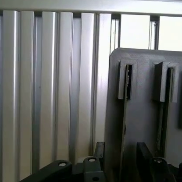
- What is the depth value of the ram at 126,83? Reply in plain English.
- Roughly 148 mm from the viewpoint.
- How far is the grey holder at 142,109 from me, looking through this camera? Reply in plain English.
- Close to 169 mm.
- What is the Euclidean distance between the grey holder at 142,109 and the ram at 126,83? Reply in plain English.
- 40 mm or so.
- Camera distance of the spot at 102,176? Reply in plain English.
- Approximately 84 mm.
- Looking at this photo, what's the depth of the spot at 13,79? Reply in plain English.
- Somewhere near 189 mm.
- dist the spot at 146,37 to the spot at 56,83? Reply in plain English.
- It comes to 105 mm.
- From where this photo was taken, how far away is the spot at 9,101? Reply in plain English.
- About 189 mm from the camera.
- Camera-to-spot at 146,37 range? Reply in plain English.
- Around 175 mm.
